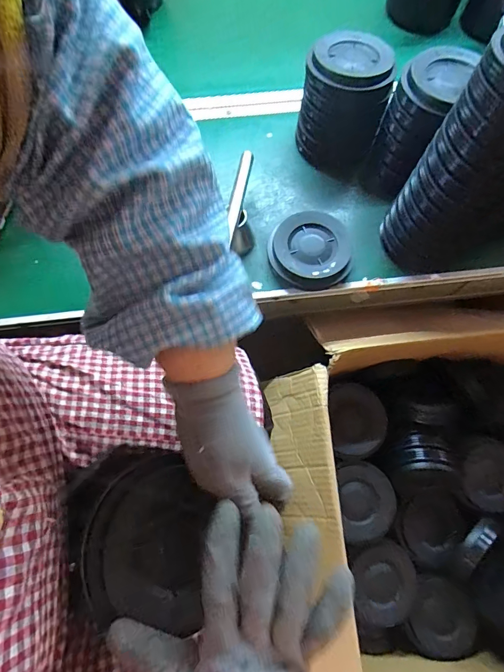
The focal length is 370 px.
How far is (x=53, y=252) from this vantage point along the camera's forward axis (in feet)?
1.76

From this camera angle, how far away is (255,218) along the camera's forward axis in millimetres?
565

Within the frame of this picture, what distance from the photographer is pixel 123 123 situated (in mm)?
175

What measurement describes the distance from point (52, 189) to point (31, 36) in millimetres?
62

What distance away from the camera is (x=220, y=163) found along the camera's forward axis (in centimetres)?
59.6

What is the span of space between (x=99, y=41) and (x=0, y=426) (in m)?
0.21

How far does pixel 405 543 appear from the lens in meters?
0.64

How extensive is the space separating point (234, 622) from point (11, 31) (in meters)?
0.32

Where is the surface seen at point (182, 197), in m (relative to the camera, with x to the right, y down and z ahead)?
(-0.040, -0.079, 0.212)

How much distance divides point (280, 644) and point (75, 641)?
191 millimetres

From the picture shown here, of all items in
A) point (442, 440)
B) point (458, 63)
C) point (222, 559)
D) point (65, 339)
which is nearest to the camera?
point (222, 559)

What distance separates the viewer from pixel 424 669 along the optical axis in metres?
0.57

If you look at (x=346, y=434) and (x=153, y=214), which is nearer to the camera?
(x=153, y=214)

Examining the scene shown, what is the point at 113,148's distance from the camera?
0.18 m

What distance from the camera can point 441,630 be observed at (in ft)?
1.98

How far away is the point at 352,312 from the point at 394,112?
1.043 ft

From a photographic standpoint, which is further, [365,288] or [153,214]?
[365,288]

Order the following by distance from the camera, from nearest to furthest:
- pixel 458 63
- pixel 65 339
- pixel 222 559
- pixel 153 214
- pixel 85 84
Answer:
pixel 85 84 < pixel 153 214 < pixel 222 559 < pixel 65 339 < pixel 458 63

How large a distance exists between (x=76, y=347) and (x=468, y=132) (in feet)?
1.58

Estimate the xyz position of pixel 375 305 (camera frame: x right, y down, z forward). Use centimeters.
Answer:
(22.4, -5.6, 67.6)

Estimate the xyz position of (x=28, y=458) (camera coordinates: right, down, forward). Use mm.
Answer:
(-147, 81, 246)

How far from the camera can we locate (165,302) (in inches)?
8.11

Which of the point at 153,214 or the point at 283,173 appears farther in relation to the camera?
the point at 283,173
